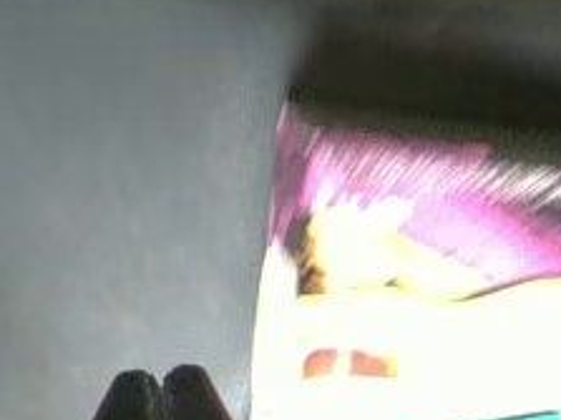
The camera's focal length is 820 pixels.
The camera sees the spot at pixel [152, 305] at a depth of 0.197 metres.
The spot at pixel [353, 267] is at a depth of 0.159 metres.
The spot at pixel [461, 61] is at a depth of 0.189 metres.
The distance between the lens and the spot at pixel [74, 204] is 0.188 metres.
The spot at pixel [187, 411] is at a depth of 0.084 metres.
The estimated depth of the spot at pixel [207, 6] from the camera is 0.180 metres.
The spot at pixel [340, 56] is at a depth of 0.186 metres.
